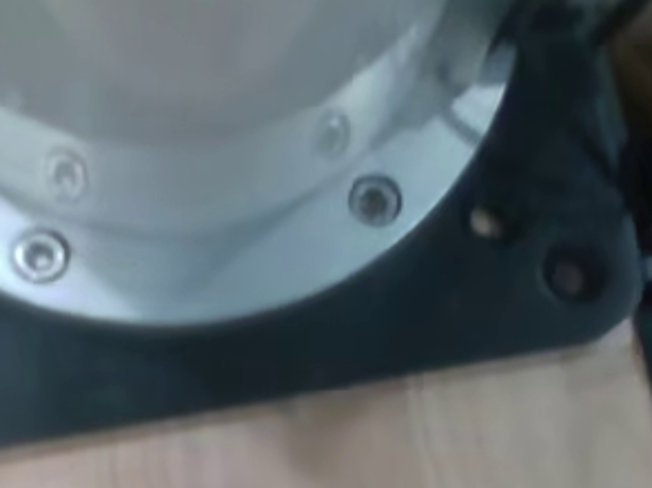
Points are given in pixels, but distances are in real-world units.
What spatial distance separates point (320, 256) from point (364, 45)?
4.6 cm

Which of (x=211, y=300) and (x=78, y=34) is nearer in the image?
(x=78, y=34)

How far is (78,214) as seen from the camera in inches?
8.38

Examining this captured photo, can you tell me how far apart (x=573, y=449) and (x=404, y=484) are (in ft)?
0.10

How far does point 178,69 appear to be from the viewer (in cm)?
16.1

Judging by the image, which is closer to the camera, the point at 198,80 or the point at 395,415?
the point at 198,80

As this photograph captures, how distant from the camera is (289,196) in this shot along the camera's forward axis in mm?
216

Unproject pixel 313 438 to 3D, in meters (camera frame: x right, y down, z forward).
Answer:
(-0.002, 0.032, 0.224)

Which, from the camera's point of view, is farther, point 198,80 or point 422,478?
point 422,478

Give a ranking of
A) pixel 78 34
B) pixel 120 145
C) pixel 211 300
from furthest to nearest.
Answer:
pixel 211 300
pixel 120 145
pixel 78 34

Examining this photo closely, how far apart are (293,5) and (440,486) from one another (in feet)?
0.33

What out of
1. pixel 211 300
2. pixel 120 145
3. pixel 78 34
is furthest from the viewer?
pixel 211 300

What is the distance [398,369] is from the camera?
0.23m

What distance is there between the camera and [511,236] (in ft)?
0.77

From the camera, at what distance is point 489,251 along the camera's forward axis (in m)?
0.23

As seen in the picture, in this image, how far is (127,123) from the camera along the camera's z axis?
0.18 meters

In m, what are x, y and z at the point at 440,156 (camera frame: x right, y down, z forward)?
(0.019, -0.014, 0.223)

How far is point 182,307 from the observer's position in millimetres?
212

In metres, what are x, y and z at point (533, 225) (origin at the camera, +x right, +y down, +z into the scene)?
(0.036, -0.003, 0.235)

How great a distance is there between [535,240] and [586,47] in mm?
37

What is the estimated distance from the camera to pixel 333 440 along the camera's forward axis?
0.736ft

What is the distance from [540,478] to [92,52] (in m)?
0.11

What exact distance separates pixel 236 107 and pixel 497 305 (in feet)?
0.23
